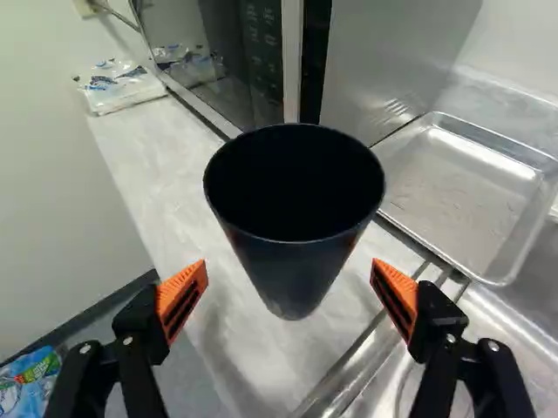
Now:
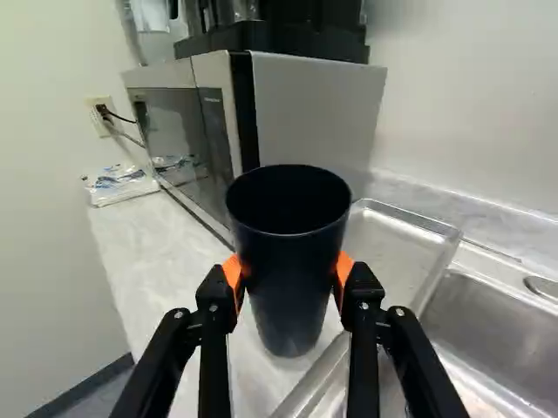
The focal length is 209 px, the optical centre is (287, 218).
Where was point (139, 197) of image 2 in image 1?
[143, 103]
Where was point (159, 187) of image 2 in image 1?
[166, 90]
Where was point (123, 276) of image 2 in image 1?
[141, 201]
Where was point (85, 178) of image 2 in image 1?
[77, 79]
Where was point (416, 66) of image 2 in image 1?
out of view
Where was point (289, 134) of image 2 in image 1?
out of view
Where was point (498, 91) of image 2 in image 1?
out of view
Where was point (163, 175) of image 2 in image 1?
[169, 73]
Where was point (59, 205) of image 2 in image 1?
[57, 115]
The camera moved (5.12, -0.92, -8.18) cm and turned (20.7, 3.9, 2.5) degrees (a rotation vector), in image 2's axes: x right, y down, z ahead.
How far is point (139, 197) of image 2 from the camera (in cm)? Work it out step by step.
In image 1: (143, 103)
Lens distortion: small
With the camera's turn undone = (143, 103) rotated by (-20.7, -3.9, -2.5) degrees = (136, 191)
Shift in y = 191 − 197 = -6 px, too small to triangulate
Depth ≈ 61.8 cm
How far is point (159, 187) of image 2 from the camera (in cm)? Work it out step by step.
In image 1: (166, 90)
Lens distortion: small
With the camera's turn undone = (166, 90) rotated by (-20.7, -3.9, -2.5) degrees = (160, 180)
Shift in y = 180 − 187 = -7 px, too small to triangulate
Depth ≈ 65.2 cm
